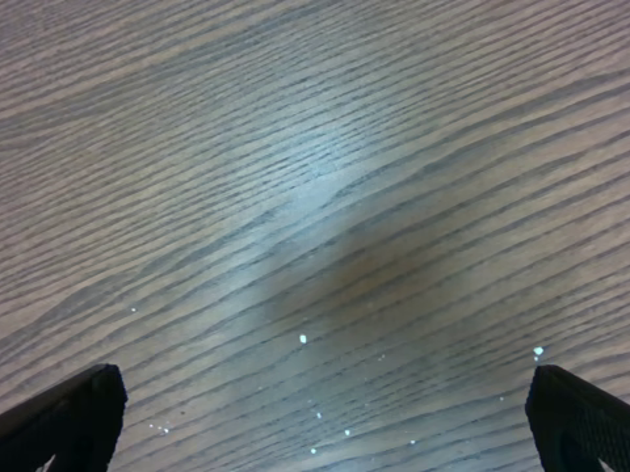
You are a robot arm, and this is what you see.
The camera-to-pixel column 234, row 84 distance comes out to 21.5 centimetres.
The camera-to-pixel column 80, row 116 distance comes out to 22.2 centimetres.
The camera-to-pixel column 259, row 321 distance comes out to 21.9 centimetres.
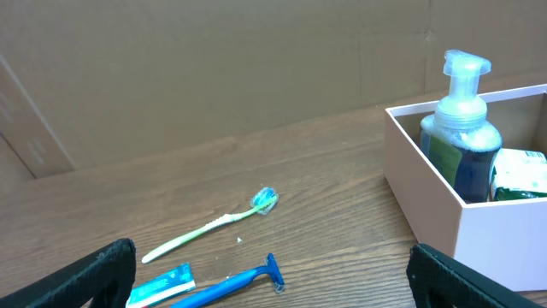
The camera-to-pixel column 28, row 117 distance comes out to 55.9 centimetres.
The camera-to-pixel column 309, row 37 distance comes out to 54.0 centimetres.
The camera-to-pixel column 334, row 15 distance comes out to 52.6 centimetres.
